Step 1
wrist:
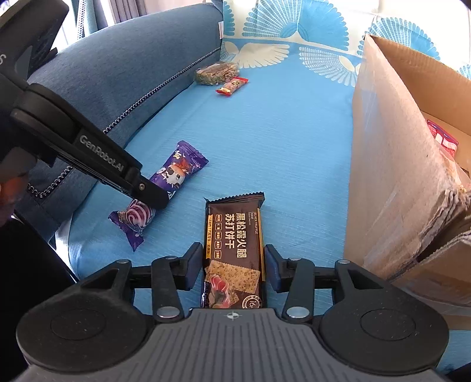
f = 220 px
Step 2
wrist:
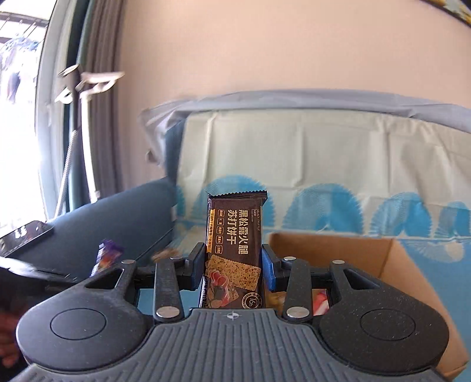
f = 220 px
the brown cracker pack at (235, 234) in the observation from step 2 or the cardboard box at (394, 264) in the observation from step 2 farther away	The cardboard box.
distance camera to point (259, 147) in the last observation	0.70 m.
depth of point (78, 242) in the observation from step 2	0.35 m.
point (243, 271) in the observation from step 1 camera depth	0.13 m.
